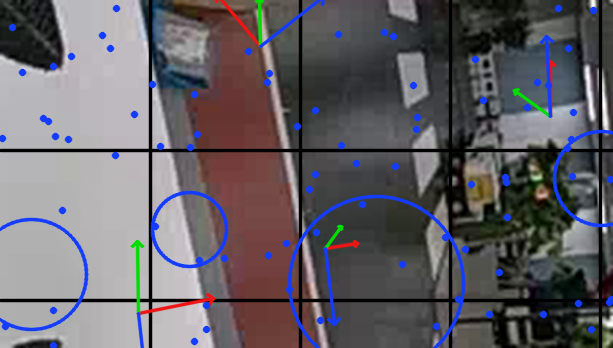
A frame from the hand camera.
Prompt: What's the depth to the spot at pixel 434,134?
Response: 837 cm

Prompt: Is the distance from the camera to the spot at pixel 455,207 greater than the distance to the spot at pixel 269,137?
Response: yes

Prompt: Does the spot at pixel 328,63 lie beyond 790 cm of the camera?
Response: no

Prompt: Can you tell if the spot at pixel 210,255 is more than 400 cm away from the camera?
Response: no

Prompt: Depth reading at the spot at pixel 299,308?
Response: 304 cm

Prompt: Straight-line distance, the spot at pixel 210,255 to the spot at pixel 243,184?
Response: 44 cm

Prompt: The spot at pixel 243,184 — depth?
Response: 265 cm

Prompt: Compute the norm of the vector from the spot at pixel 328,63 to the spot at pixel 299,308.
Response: 172 cm

